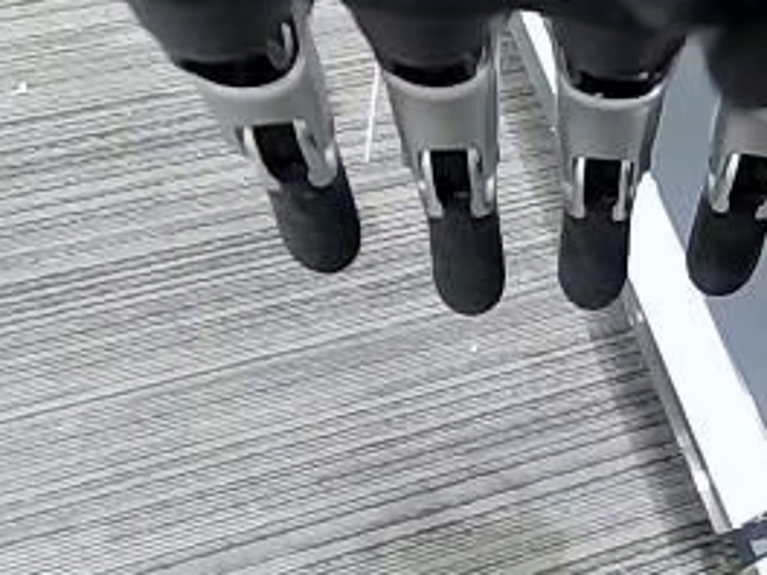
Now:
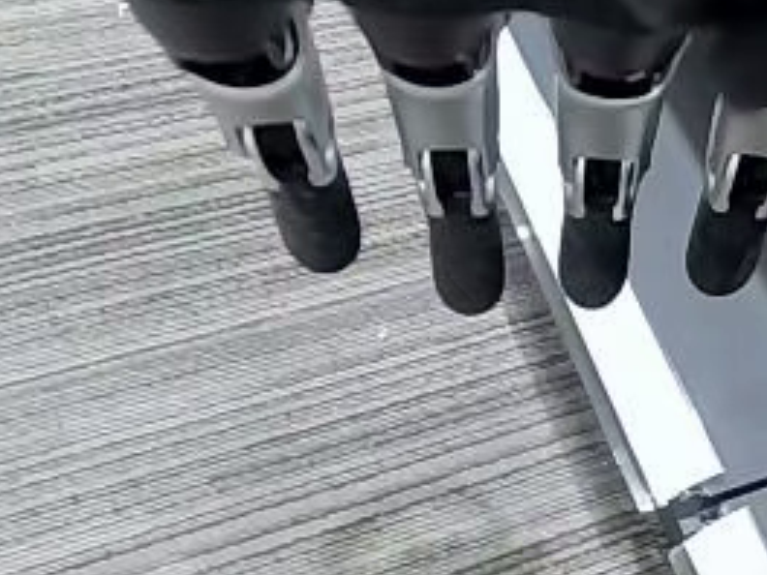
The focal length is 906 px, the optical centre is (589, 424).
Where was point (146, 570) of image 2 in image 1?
[262, 561]
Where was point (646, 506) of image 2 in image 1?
[721, 527]
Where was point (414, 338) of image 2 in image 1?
[502, 352]
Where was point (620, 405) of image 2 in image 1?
[696, 426]
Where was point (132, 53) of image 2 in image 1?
hidden
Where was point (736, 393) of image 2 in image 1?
out of view
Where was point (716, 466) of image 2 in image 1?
out of view
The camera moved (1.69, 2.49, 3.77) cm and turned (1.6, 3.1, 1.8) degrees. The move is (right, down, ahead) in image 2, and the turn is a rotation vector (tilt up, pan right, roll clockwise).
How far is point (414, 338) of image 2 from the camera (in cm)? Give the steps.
Match in image 1: (502, 352)
Lens distortion: small
With the camera's turn undone = (502, 352) rotated by (-1.6, -3.1, -1.8) degrees = (451, 381)
Shift in y = 381 - 338 = 43 px
Pixels from centre = 381 - 424 = -43 px
Depth = (focal length * move down - pixels from centre * move ahead) / shift = (906 * 2.49 - (-43) * 3.77) / 43 = (2255.94 - (-162.11)) / 43 = 2418.05 / 43 = 56.2 cm
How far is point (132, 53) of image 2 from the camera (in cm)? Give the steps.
Match in image 1: hidden, so can't triangulate
Depth ~ 62.1 cm
